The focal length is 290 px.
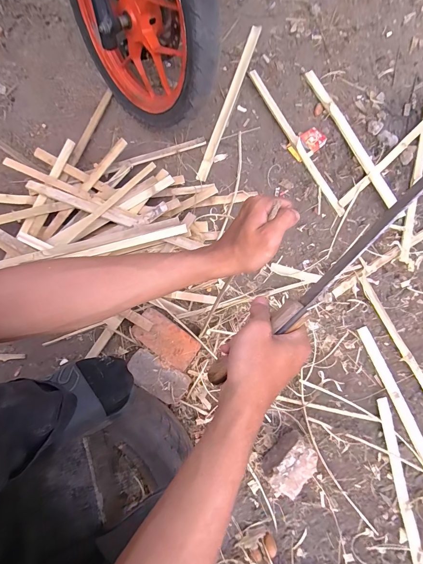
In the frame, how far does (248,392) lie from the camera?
0.866 ft

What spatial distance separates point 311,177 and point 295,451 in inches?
28.72

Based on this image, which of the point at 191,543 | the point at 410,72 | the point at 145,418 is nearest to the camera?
the point at 191,543

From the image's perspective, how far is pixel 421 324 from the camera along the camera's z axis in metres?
0.812

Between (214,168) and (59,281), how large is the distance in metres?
0.690

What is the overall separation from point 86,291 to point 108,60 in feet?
2.729

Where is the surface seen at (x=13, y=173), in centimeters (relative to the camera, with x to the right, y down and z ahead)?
(-59.4, -32.4, 85.8)

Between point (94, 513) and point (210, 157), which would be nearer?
point (94, 513)

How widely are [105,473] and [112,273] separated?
41.0cm

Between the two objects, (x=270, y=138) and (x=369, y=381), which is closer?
(x=369, y=381)

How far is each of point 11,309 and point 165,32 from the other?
0.768 metres

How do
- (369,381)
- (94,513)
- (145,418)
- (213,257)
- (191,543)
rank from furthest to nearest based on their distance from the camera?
(369,381)
(145,418)
(94,513)
(213,257)
(191,543)

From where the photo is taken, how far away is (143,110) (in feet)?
2.718

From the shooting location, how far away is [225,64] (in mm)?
936

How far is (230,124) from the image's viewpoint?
35.36 inches

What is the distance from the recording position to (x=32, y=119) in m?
0.878

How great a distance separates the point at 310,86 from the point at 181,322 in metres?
0.846

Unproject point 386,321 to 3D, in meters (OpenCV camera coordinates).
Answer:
(0.479, 0.110, 0.808)

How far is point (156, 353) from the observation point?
0.737 metres

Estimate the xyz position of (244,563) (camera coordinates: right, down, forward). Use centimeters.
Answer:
(7.9, 67.0, 69.0)

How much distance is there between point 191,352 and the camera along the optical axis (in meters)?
0.734

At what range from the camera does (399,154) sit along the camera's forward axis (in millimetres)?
882

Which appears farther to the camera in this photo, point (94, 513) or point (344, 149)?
point (344, 149)
